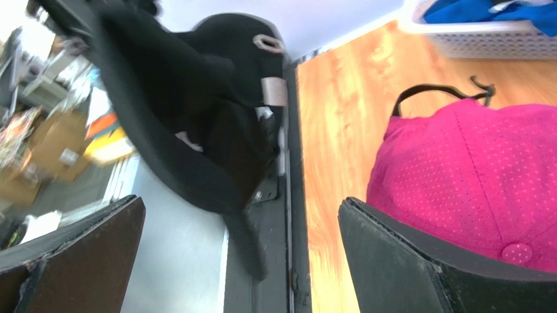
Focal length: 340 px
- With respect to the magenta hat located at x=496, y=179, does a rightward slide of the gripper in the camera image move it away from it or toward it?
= toward it
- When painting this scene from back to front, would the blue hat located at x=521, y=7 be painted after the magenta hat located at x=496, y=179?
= no
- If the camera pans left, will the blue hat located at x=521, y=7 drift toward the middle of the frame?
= no
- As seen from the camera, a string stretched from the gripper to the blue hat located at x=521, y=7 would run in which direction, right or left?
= right
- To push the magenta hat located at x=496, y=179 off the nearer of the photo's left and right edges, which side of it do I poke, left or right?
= left
